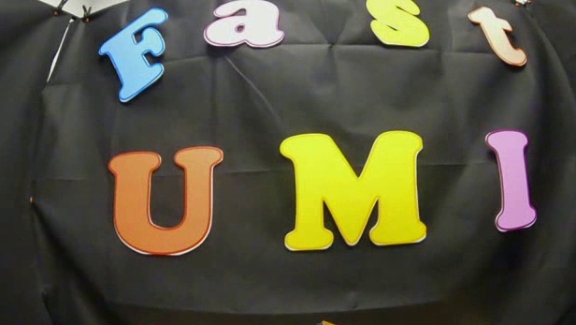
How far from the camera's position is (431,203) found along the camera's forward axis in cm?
67.4

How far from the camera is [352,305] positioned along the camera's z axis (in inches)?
24.28

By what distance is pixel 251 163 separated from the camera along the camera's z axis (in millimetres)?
737

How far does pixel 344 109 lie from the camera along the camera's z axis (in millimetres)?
761

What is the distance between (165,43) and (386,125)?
2.449 feet

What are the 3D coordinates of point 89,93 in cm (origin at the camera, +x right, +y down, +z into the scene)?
(-65.3, -29.7, 82.3)

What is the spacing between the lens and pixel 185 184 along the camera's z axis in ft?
2.391

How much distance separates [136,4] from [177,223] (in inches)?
38.09

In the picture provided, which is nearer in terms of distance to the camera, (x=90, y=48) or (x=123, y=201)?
(x=123, y=201)

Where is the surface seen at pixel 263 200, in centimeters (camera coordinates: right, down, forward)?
(-5.9, 10.4, 70.6)

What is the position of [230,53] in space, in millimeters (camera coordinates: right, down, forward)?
(-160, -380, 840)

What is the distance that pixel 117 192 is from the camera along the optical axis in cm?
72.4

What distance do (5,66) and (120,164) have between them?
623 mm

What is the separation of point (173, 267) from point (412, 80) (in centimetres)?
86.7

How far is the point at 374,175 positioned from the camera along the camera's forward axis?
0.705 m

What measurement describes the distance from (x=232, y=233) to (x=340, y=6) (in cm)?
89.2

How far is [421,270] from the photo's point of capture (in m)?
0.638

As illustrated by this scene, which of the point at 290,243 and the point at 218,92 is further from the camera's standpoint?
the point at 218,92

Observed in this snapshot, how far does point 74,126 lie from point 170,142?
0.366 m

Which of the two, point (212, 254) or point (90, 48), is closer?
point (212, 254)

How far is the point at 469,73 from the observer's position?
0.738 m
